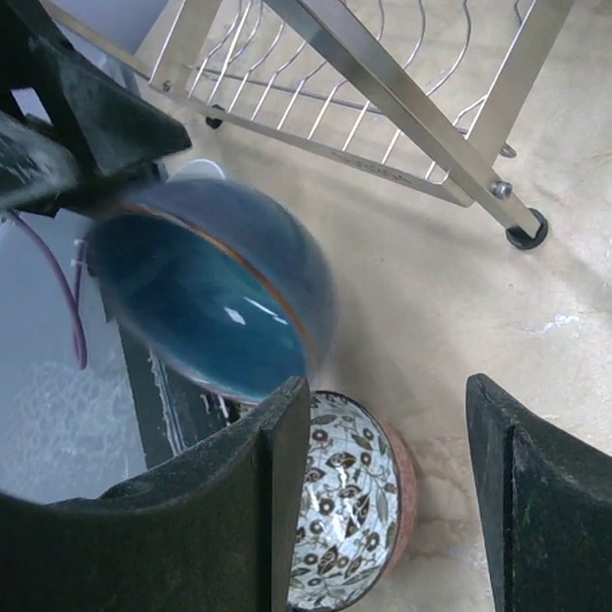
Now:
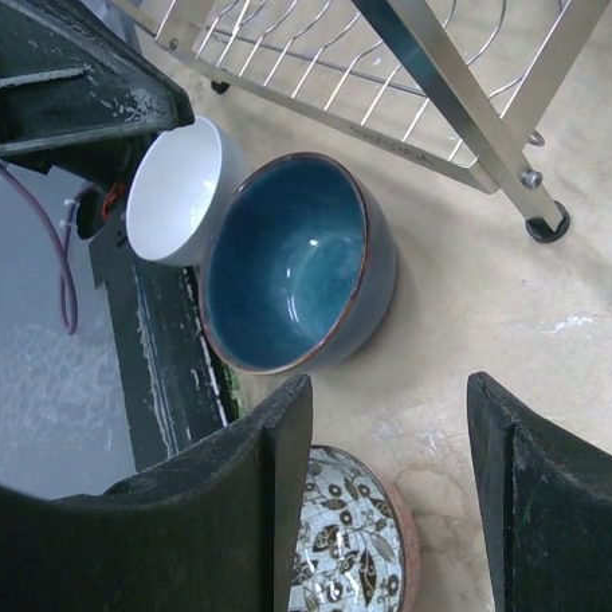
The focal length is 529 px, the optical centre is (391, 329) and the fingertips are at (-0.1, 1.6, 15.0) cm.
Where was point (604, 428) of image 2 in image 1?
[597, 423]
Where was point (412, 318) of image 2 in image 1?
[406, 329]
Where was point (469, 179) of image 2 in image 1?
[444, 194]
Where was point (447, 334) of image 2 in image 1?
[441, 342]
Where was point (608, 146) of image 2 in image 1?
[582, 149]
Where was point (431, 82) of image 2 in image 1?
[394, 111]
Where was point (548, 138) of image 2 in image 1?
[521, 148]
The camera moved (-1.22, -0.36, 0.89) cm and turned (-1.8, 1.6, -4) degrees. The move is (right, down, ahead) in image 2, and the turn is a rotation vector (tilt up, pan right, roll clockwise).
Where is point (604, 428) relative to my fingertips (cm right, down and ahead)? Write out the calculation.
Match in image 1: (597, 423)
Lens distortion: small
With the camera's turn undone = (597, 423) rotated by (1.8, -1.6, 4) degrees = (573, 418)
Disparity in x = 573 - 604 = -31 px
Pixels from centre = 573 - 391 = 182 px
Depth = (focal length * move right - pixels from centre * move ahead) / disparity = (529 * (-1.22) - 182 * 0.89) / (-31) = (-645.38 - 161.98) / (-31) = -807.36 / (-31) = 26.0 cm
Right of the camera = (x - centre x) * depth / focal length = (604 - 391) * 26.0 / 529 = 10.5 cm
Down from the camera = (y - centre y) * depth / focal length = (428 - 329) * 26.0 / 529 = 4.9 cm
Offset = (right, down, depth) - fingertips = (10.5, 4.9, 26.0) - (-0.1, 1.6, 15.0) = (10.6, 3.3, 11.0) cm
Would the fingertips close on that exact spot? no
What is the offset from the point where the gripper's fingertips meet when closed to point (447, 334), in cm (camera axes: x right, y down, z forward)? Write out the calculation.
Match in image 1: (441, 342)
Lens distortion: small
With the camera's turn undone = (441, 342) rotated by (1.8, -1.6, 4) degrees = (426, 328)
Disparity in x = 426 - 447 = -21 px
Pixels from centre = 426 - 391 = 35 px
Depth = (focal length * move right - pixels from centre * move ahead) / disparity = (529 * (-1.22) - 35 * 0.89) / (-21) = (-645.38 - 31.15) / (-21) = -676.53 / (-21) = 32.2 cm
Right of the camera = (x - centre x) * depth / focal length = (447 - 391) * 32.2 / 529 = 3.4 cm
Down from the camera = (y - centre y) * depth / focal length = (334 - 329) * 32.2 / 529 = 0.3 cm
Offset = (right, down, depth) - fingertips = (3.4, 0.3, 32.2) - (-0.1, 1.6, 15.0) = (3.5, -1.3, 17.2) cm
Would the fingertips close on that exact spot? no
